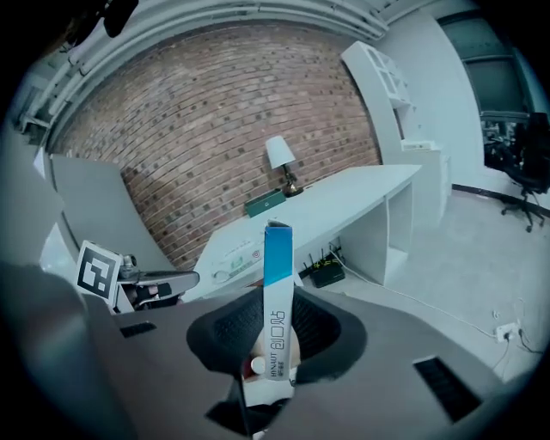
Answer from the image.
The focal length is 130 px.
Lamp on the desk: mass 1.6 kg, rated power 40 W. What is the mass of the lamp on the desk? 1.6 kg
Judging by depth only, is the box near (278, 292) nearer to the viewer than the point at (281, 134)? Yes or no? Yes
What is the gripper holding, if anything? It is holding a slim white and blue box with Chinese writing on it.
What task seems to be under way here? The gripper seems to be moving a slim blue and white box near a white desk.
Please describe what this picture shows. A wide-angle view from a gripper holding a slim blue and white box, in a room with a white desk, a lamp, a brick wall, white shelves and a black office chair.
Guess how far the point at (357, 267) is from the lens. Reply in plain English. The camera is separated from the point at (357, 267) by 1060 millimetres.
